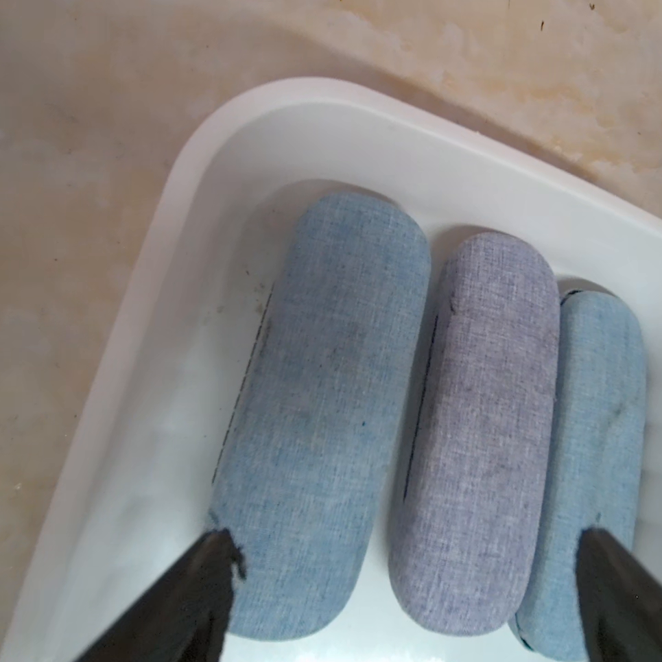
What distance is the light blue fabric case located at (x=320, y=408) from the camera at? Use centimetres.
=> 16.7 centimetres
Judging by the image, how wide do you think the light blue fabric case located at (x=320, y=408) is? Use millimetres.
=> 60 millimetres
